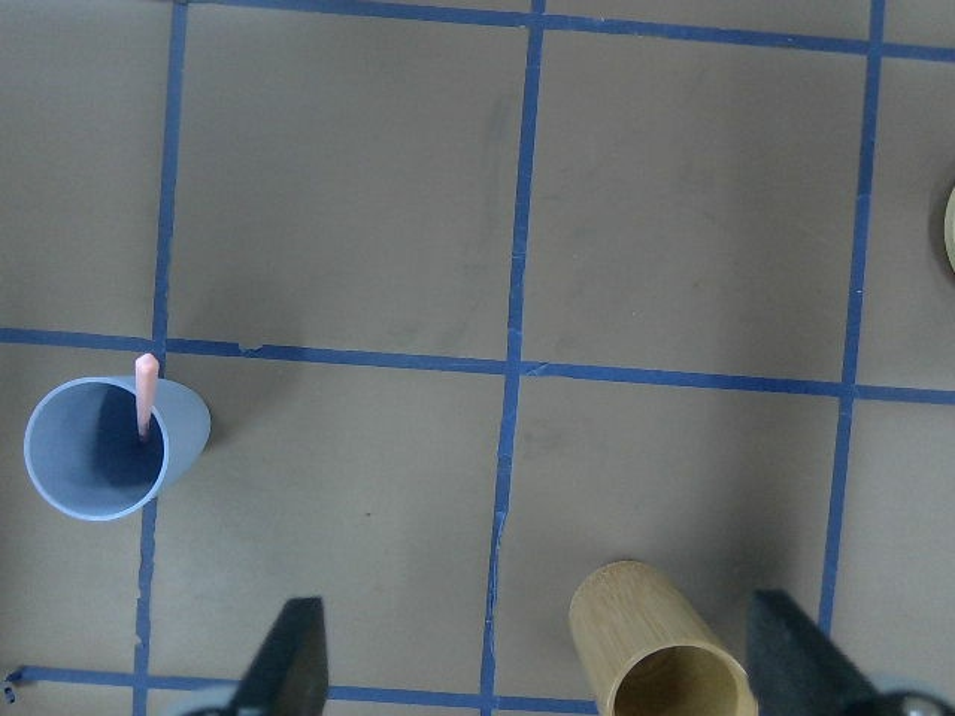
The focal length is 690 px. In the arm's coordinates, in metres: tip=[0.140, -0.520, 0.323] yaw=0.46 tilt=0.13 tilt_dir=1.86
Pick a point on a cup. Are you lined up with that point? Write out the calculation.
Cup: pixel (91, 466)
Where the gripper would land: (490, 451)
Gap right in the image ≈ -0.245 m
Gap up in the image ≈ 0.003 m
Image right, in the arm's axes = (cos(yaw), sin(yaw)) = (cos(0.46), sin(0.46)) = (0.896, 0.444)
Image up, in the arm's axes = (-sin(yaw), cos(yaw)) = (-0.444, 0.896)
Move = gap right × image right + gap up × image up = -0.245 × (0.896, 0.444) + 0.003 × (-0.444, 0.896) = (-0.221, -0.106) m
Goal = tip + move = (0.140, -0.520) + (-0.221, -0.106) = (-0.081, -0.626) m
Distance to move = √((-0.221)² + (-0.106)²) = 0.245 m
Lined up (within 0.02 m)? 0.245 ≥ 0.02, so no
